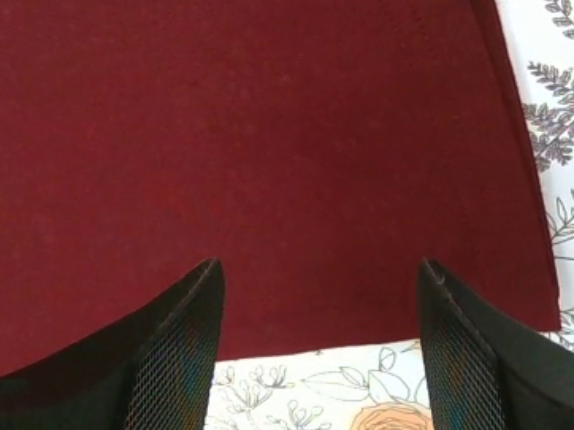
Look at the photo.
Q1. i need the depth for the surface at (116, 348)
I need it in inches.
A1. 3.7 inches.

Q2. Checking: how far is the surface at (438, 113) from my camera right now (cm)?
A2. 17.7 centimeters.

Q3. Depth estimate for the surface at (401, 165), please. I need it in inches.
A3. 7.4 inches.

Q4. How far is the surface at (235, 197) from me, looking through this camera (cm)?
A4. 20.8 centimeters.

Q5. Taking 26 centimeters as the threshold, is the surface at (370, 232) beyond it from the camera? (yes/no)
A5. No.

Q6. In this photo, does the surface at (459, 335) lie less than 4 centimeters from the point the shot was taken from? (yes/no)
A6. No.

